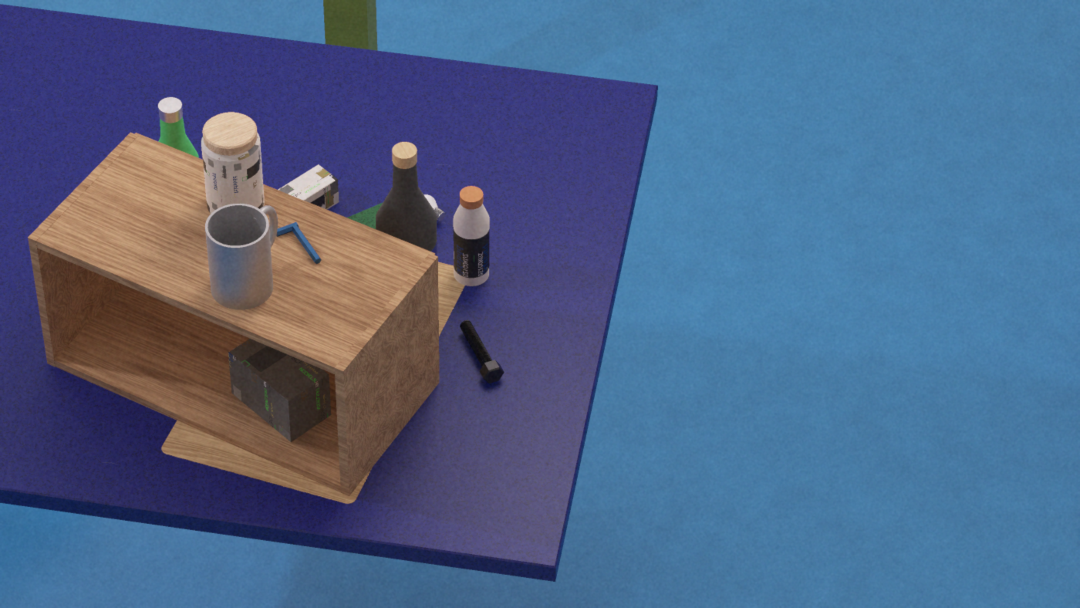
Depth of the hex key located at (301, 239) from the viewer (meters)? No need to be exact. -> ~3.5 metres
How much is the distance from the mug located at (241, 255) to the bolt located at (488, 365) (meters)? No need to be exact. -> ~0.4 metres
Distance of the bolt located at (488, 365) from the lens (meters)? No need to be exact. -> ~3.6 metres
